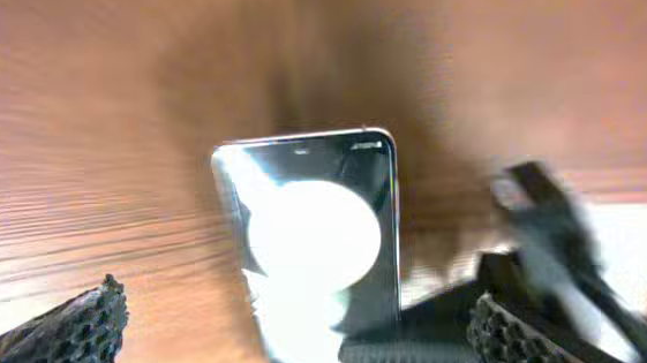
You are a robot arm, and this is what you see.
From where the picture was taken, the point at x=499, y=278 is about 7.2 inches away.
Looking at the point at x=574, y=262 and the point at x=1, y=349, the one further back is the point at x=574, y=262.
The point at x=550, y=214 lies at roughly 5.7 inches from the camera.
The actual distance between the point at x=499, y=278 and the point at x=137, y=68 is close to 7.3 inches.
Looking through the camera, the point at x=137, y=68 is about 5.7 inches away.
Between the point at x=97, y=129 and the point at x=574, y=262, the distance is 7.7 inches.
